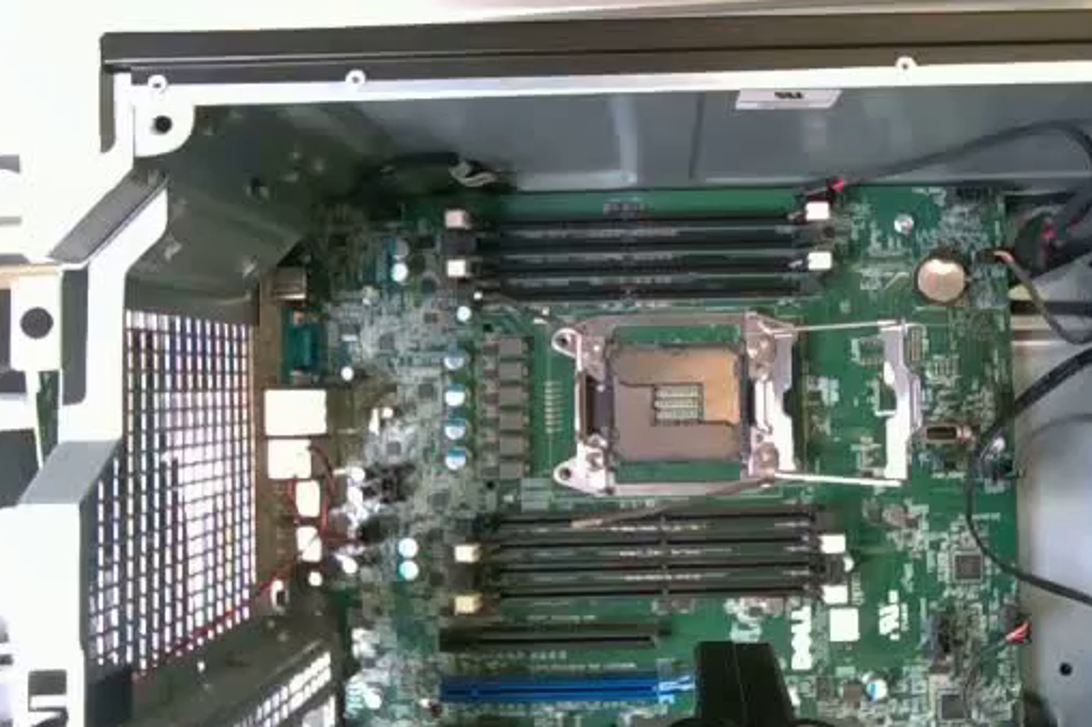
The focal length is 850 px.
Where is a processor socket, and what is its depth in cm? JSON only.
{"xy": [679, 393], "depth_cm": 35.7}
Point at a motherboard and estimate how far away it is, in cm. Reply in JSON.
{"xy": [644, 425], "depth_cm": 35.6}
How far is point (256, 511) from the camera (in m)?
0.322
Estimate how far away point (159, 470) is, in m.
0.256
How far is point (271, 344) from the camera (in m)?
0.337
